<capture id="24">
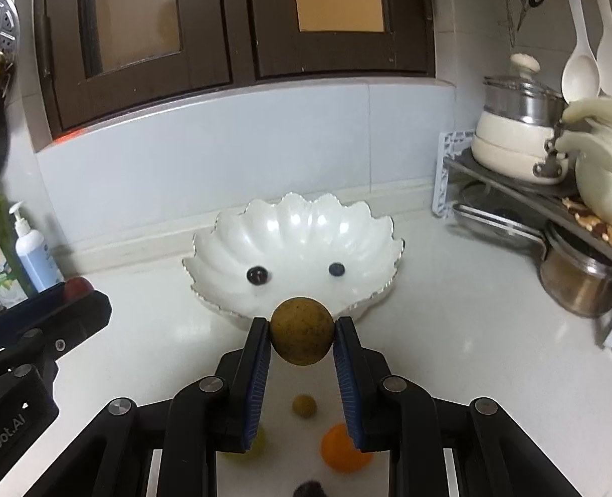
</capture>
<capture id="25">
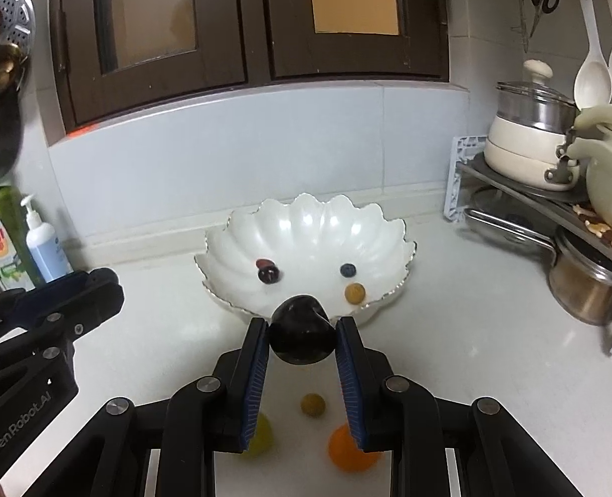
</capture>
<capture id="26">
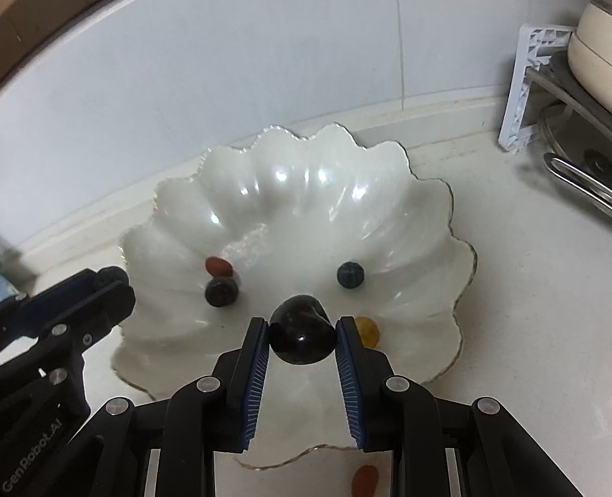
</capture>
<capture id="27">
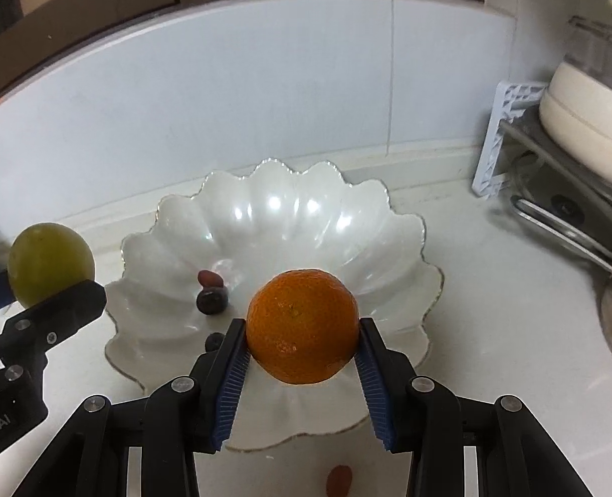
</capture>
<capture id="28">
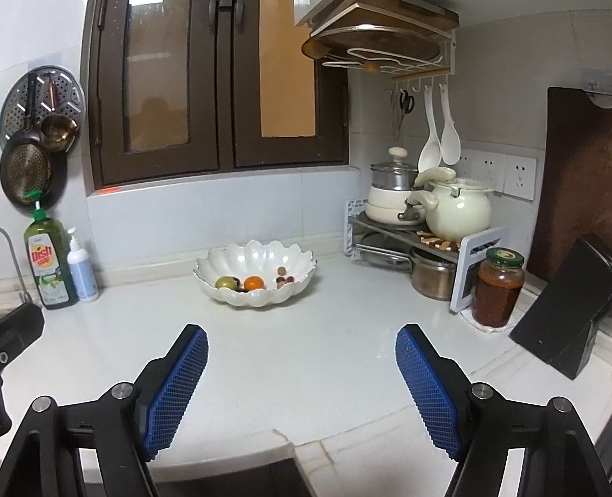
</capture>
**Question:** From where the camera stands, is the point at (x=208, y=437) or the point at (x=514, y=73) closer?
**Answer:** The point at (x=208, y=437).

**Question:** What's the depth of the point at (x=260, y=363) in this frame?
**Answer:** Approx. 48.5 centimetres.

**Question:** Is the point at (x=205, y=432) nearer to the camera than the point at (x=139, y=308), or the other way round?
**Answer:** The point at (x=205, y=432).

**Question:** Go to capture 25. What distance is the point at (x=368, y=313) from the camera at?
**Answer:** Approx. 31.1 centimetres.

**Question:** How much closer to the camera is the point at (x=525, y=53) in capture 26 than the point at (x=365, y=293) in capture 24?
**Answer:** 18.5 centimetres.

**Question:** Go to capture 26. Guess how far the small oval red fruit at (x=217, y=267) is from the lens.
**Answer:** Approx. 27.3 centimetres.

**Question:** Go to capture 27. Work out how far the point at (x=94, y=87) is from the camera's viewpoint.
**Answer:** Approx. 23.1 centimetres.

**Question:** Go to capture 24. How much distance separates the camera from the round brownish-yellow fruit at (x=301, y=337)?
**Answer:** Approx. 11.1 centimetres.

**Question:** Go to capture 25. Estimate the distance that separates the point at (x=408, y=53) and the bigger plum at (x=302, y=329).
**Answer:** Approx. 58.4 centimetres.

